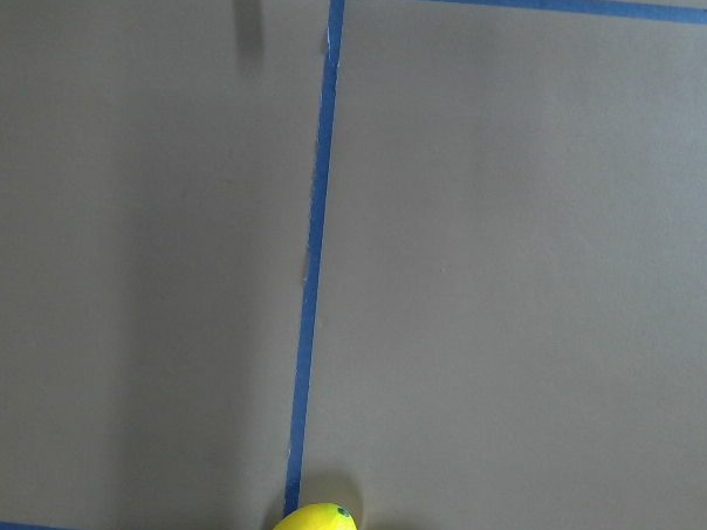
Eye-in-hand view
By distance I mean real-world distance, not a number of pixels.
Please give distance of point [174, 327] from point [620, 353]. About 30.7 cm
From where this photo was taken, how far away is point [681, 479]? About 37.6 cm
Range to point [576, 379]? About 37.4 cm
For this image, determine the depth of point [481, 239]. About 37.0 cm
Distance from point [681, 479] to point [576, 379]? About 10.2 cm
